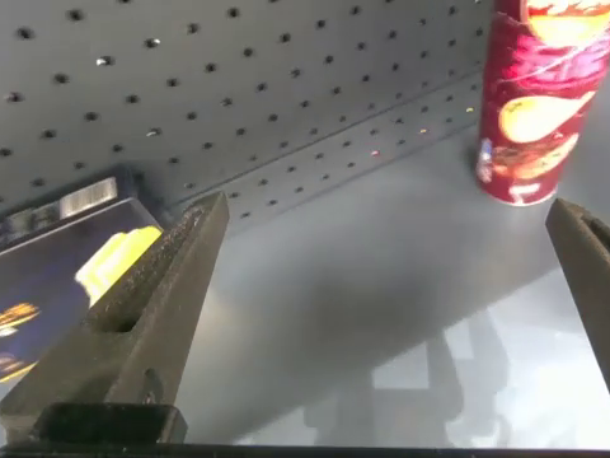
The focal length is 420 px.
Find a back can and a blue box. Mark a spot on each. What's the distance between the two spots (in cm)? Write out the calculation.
Back can: pixel (539, 103), depth ~ 25.3 cm
Blue box: pixel (24, 293), depth ~ 25.3 cm
Gap in the image plane ~ 33.5 cm
Depth gap = 25.3 - 25.3 = 0.0 cm
Total distance = sqrt(gap in the image plane**2 + depth gap**2) = sqrt(33.5**2 + 0.0**2) = 33.5 cm
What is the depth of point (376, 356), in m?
0.274
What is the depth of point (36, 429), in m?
0.061
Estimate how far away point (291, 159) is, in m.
0.325
